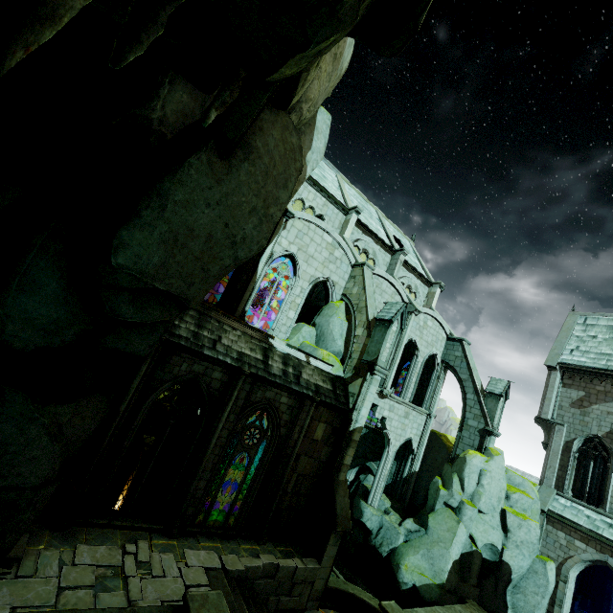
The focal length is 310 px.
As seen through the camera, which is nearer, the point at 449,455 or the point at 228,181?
the point at 228,181

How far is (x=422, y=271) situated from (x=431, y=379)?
10.9m

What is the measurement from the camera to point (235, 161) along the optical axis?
743 centimetres

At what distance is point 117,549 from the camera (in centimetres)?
857

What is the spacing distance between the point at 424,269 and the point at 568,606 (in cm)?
2468

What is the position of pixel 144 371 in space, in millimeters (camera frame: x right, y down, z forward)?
(-5036, 2006, 9508)

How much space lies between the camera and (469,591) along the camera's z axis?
1636cm

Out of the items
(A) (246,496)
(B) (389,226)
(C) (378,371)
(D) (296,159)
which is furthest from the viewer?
(B) (389,226)

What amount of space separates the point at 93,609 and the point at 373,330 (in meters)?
12.8

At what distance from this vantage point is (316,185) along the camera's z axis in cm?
2141

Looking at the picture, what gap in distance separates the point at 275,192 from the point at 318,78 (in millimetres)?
4621

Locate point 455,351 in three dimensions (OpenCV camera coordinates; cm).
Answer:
(1174, 359, 2416)

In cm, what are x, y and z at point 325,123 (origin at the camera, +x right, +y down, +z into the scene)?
(80, -784, 1310)

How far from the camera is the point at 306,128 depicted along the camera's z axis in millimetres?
12148

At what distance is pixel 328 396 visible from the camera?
45.5 ft

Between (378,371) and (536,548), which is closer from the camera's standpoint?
(378,371)

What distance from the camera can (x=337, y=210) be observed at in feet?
74.7

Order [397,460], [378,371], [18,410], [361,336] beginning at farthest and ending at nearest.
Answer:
[397,460] > [361,336] > [378,371] > [18,410]

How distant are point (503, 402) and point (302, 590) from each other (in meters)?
17.1

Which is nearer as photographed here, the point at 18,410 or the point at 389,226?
the point at 18,410

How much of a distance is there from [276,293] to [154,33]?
107 feet

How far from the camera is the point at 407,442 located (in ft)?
76.5

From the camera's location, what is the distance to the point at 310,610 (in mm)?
11742
